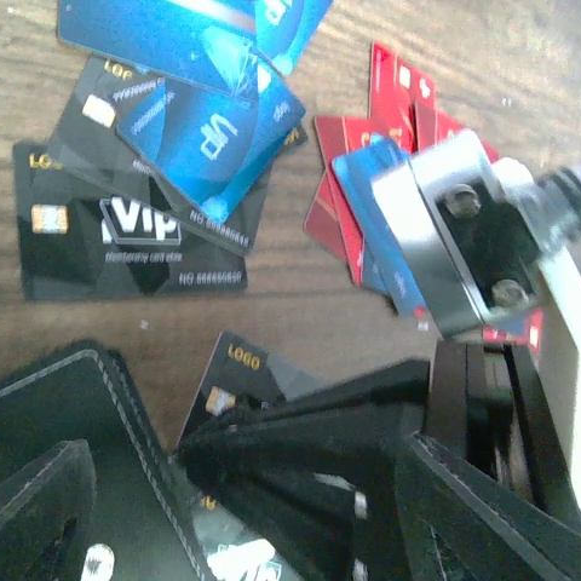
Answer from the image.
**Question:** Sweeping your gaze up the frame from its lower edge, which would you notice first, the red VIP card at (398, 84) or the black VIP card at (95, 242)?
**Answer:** the black VIP card

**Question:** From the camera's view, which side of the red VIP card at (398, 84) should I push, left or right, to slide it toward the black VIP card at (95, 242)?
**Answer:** right

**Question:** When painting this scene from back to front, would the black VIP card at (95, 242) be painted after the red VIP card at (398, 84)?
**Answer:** yes

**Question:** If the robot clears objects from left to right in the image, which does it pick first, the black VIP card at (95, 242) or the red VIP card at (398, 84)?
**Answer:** the black VIP card

